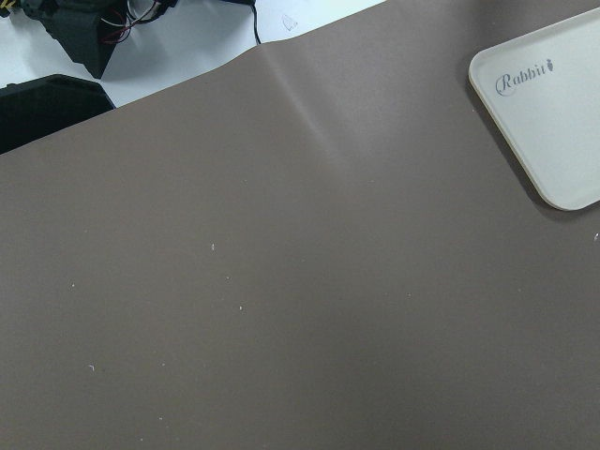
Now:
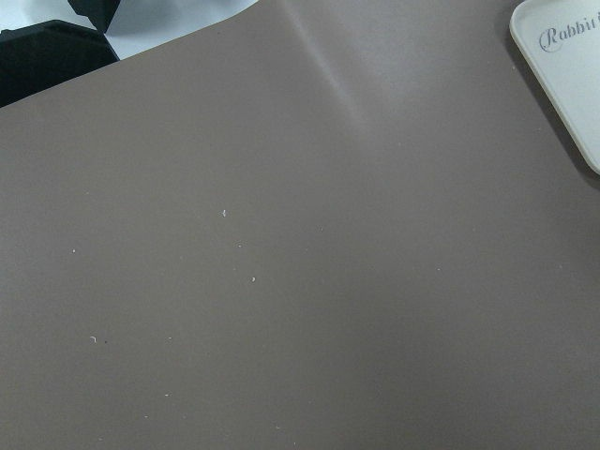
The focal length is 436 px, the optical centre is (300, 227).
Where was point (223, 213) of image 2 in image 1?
[212, 247]
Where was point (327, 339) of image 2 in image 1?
[309, 362]
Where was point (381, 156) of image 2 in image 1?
[355, 192]
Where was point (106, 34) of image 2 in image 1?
[101, 80]
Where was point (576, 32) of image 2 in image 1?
[528, 77]
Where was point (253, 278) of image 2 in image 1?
[240, 308]
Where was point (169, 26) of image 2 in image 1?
[160, 72]
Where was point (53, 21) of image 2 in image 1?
[55, 75]
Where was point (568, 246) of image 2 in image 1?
[526, 271]
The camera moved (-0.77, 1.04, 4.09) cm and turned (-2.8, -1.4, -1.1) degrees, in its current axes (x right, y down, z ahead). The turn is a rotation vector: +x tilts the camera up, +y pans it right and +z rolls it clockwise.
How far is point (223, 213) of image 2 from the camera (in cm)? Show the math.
Same point in image 1: (212, 247)
Lens distortion: small
Without the rotation = (212, 247) rotated by (2.8, 1.4, 1.1) degrees = (223, 224)
Parallax in y = 224 - 213 = 11 px
Pixels from centre = 224 - 227 = -3 px
Depth = (focal length * move down - pixels from centre * move ahead) / parallax = (436 * 1.04 - (-3) * 4.09) / 11 = (453.44 - (-12.27)) / 11 = 465.71 / 11 = 42.3 cm
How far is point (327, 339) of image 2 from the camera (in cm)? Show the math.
Same point in image 1: (309, 362)
Lens distortion: small
Without the rotation = (309, 362) rotated by (2.8, 1.4, 1.1) degrees = (317, 339)
Parallax in x = 317 - 327 = -10 px
Pixels from centre = 317 - 300 = 17 px
Depth = (focal length * move right - pixels from centre * move ahead) / parallax = (436 * (-0.77) - 17 * 4.09) / (-10) = (-335.72 - 69.53) / (-10) = -405.25 / (-10) = 40.5 cm
